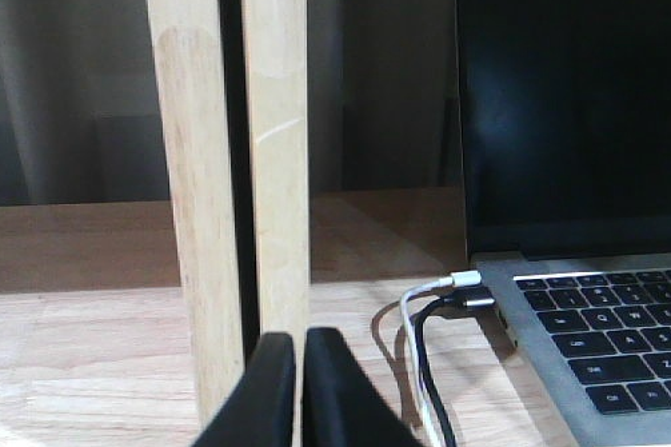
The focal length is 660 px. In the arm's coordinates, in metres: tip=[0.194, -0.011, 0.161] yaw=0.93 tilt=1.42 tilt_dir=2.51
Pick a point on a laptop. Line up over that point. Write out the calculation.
Laptop: at (636, 318)
Where the gripper would land: below the image
Gap right in the image ≈ 0.184 m
Gap up in the image ≈ 0.193 m
Image right, in the arm's axes = (cos(yaw), sin(yaw)) = (cos(0.93), sin(0.93)) = (0.598, 0.802)
Image up, in the arm's axes = (-sin(yaw), cos(yaw)) = (-0.802, 0.598)
Move = gap right × image right + gap up × image up = 0.184 × (0.598, 0.802) + 0.193 × (-0.802, 0.598) = (-0.045, 0.263) m
Goal = tip + move = (0.194, -0.011) + (-0.045, 0.263) = (0.149, 0.252) m
Distance to move = √((-0.045)² + 0.263²) = 0.267 m
Already lined up (within 0.02 m)? 0.267 ≥ 0.02, so no
